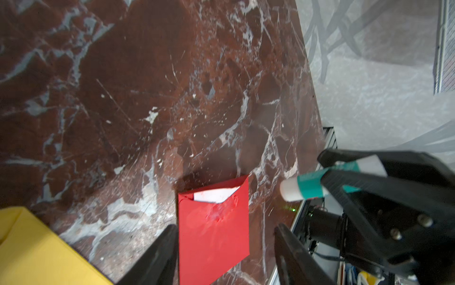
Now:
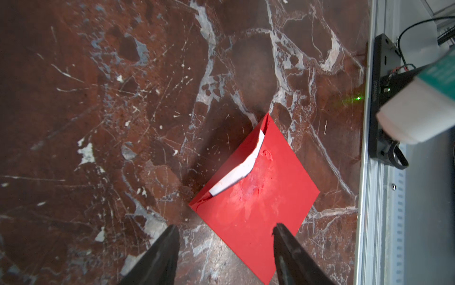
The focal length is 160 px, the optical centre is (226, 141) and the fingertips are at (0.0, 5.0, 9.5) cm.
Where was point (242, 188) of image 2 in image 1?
[211, 209]
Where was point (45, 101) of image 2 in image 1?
[155, 75]
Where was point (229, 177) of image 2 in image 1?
[209, 195]
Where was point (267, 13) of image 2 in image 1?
[272, 124]
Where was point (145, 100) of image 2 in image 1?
[197, 115]
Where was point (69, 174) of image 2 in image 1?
[135, 119]
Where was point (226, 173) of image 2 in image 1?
[208, 191]
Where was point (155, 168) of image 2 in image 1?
[176, 155]
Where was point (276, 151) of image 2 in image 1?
[240, 202]
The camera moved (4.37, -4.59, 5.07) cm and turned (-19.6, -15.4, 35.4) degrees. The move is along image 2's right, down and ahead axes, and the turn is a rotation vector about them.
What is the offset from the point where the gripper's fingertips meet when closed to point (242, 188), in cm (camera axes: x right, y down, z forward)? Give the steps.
In image 1: (211, 209)
Lens distortion: small
With the camera's turn undone = (211, 209) rotated by (19.6, 15.4, -35.4) degrees = (276, 138)
Disparity in y = 138 - 188 = -50 px
Pixels from centre = 138 - 141 = -3 px
Depth = (focal length * move down - pixels from centre * move ahead) / disparity = (160 * (-4.59) - (-3) * 5.07) / (-50) = (-734.4 - (-15.21)) / (-50) = -719.19 / (-50) = 14.4 cm
Right of the camera: about 1.4 cm
Down from the camera: about 3.9 cm
Offset = (right, down, depth) - fingertips = (1.4, 3.9, 14.4) - (0.0, 5.0, 9.5) = (1.4, -1.1, 4.9) cm
If I closed now, would that point be between the fingertips? no
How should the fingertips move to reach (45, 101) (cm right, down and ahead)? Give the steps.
In image 1: (155, 75)
Lens distortion: small
With the camera's turn undone = (155, 75) rotated by (19.6, 15.4, -35.4) degrees = (151, 62)
Disparity in x = 151 - 45 = 106 px
Pixels from centre = 151 - 226 = -75 px
Depth = (focal length * move right - pixels from centre * move ahead) / disparity = (160 * 4.37 - (-75) * 5.07) / 106 = (699.2 - (-380.25)) / 106 = 1079.45 / 106 = 10.2 cm
Right of the camera: about -11.6 cm
Down from the camera: about -2.4 cm
Offset = (right, down, depth) - fingertips = (-11.6, -2.4, 10.2) - (0.0, 5.0, 9.5) = (-11.6, -7.4, 0.7) cm
If I closed now, would that point be between the fingertips? no
